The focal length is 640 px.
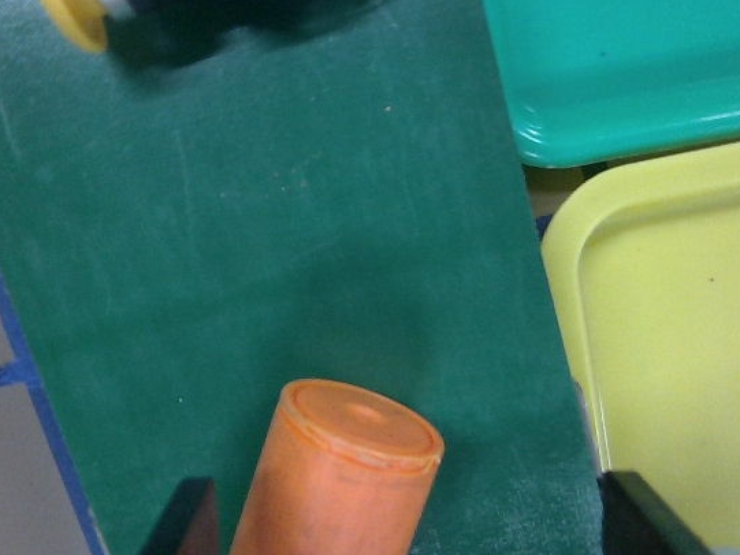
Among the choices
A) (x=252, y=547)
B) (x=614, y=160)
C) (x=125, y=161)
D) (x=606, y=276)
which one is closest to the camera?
(x=252, y=547)

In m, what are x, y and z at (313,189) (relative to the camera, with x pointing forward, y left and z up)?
(0.177, 0.016, 0.025)

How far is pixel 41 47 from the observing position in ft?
0.549

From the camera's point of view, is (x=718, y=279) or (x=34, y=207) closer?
(x=34, y=207)

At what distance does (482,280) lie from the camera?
18.4 centimetres

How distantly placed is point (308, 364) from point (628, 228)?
14.3cm

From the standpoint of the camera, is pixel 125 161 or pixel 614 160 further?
pixel 614 160

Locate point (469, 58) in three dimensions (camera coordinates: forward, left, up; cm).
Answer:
(17.2, -2.7, 6.0)

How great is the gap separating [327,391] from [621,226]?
0.144 m

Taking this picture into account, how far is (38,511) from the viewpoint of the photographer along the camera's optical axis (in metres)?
0.269

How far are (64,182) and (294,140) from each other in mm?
65

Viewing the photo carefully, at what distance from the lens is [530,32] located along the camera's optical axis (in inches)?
9.33

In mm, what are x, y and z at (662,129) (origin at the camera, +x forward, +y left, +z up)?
(220, -101, 51)

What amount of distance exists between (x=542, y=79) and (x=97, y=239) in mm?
168

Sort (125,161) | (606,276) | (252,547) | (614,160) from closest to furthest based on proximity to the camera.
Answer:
(252,547), (125,161), (614,160), (606,276)

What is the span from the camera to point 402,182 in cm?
17.8

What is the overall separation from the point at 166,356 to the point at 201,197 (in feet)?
0.155

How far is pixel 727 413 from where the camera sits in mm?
267

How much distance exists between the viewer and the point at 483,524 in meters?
0.198

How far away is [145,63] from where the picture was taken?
16.9 centimetres

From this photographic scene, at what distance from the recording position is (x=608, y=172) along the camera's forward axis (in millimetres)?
219

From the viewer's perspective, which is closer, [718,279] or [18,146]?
[18,146]

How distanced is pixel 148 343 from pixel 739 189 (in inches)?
8.30
